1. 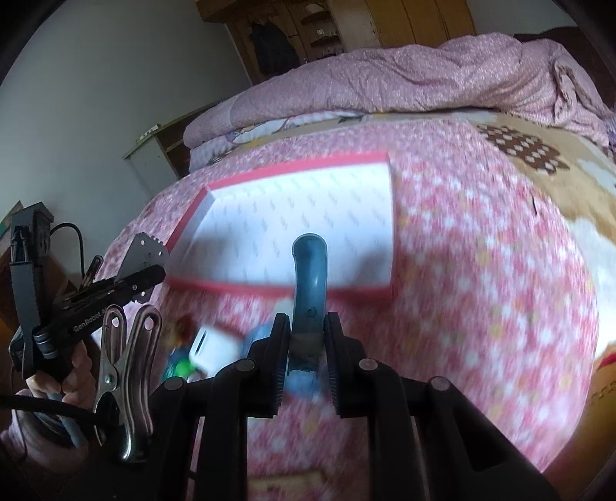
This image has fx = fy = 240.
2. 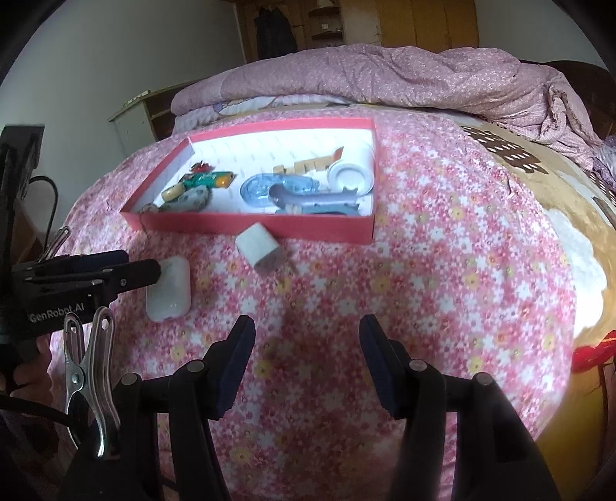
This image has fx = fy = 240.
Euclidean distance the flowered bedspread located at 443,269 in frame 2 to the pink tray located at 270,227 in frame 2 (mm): 134
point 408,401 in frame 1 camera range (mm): 64
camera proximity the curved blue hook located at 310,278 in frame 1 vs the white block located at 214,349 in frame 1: curved blue hook
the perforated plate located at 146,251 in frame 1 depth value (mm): 194
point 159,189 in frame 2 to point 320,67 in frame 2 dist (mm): 655
